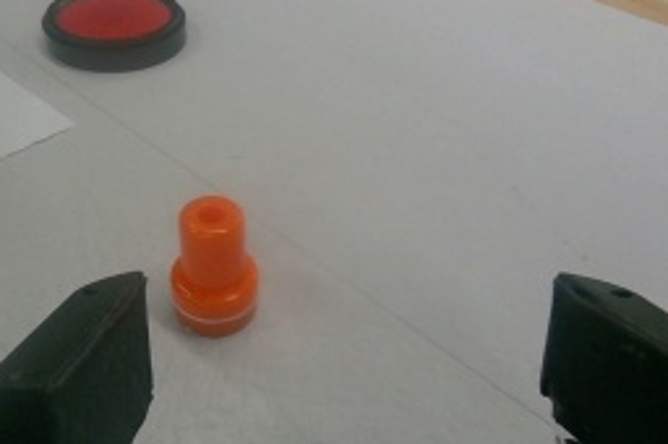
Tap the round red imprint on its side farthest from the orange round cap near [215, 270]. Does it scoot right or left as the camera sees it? right
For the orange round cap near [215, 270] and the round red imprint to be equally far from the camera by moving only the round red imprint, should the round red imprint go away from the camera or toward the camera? toward the camera
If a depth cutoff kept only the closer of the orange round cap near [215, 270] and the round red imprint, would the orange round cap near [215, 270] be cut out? no
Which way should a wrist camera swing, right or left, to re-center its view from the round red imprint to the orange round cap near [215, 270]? right
